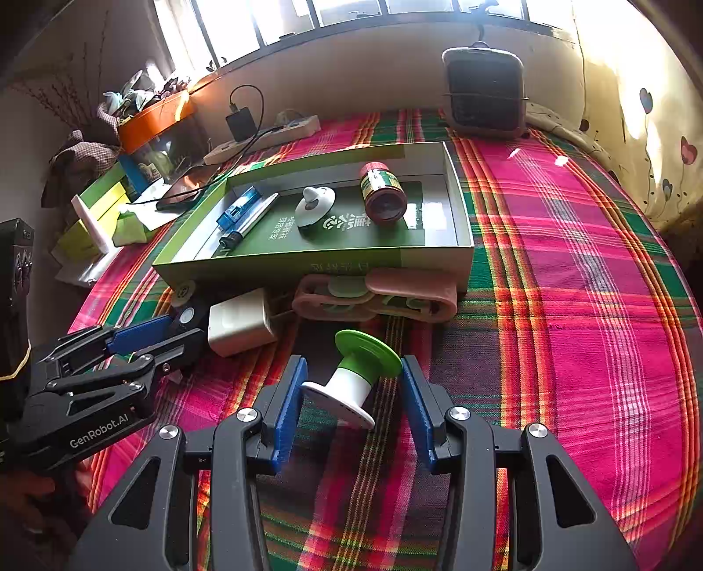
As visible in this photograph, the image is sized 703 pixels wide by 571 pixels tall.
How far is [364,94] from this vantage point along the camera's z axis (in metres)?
0.45

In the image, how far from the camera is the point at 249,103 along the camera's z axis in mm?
498

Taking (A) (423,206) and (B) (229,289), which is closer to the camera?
(B) (229,289)

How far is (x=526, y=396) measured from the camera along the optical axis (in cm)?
10.2

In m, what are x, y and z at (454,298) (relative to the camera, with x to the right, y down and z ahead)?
(0.053, 0.002, 0.129)

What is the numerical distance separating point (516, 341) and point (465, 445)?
0.269 ft

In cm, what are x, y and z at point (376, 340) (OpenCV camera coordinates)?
(1.1, 1.8, 10.8)

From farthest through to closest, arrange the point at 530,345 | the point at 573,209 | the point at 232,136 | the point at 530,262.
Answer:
1. the point at 232,136
2. the point at 573,209
3. the point at 530,262
4. the point at 530,345

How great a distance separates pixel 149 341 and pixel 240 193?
20.5 centimetres

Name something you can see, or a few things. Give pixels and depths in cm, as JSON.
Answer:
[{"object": "green-and-white spool", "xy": [355, 381], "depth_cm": 10.6}, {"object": "remote", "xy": [186, 316], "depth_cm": 15.8}]

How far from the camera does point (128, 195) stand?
1.550 feet

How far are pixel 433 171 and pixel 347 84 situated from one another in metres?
0.39

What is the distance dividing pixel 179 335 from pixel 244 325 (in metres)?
0.04

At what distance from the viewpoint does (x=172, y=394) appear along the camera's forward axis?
0.15 meters

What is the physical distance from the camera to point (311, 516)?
0.09 m

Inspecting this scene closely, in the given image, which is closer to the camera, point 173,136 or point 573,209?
point 573,209

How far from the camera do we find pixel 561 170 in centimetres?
21.9

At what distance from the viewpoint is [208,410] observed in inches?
5.29
